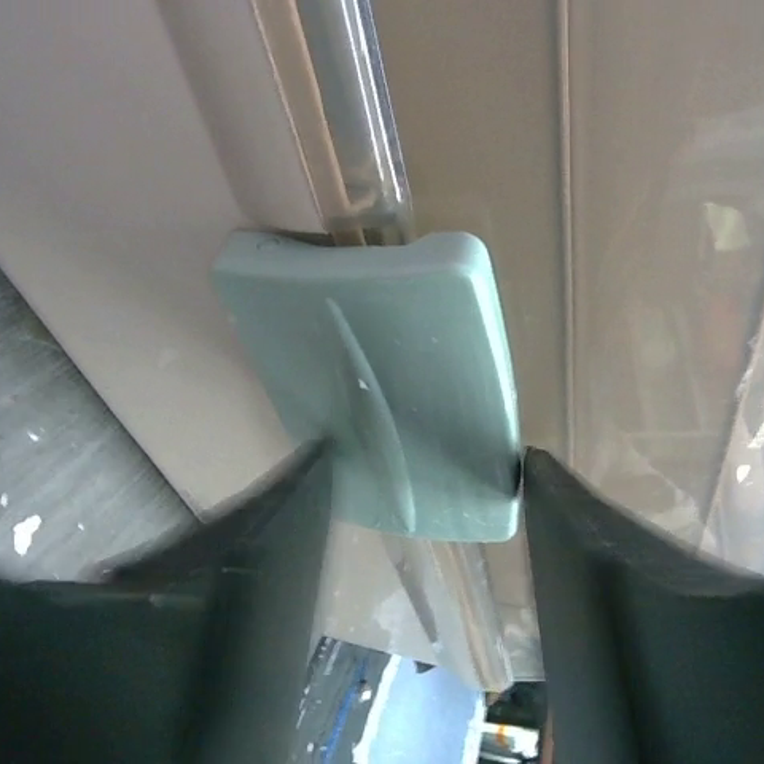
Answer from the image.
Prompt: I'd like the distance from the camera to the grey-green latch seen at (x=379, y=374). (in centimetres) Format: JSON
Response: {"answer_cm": 12.1}

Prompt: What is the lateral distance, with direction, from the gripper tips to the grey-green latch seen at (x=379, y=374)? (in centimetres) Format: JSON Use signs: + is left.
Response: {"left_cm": 0.8}

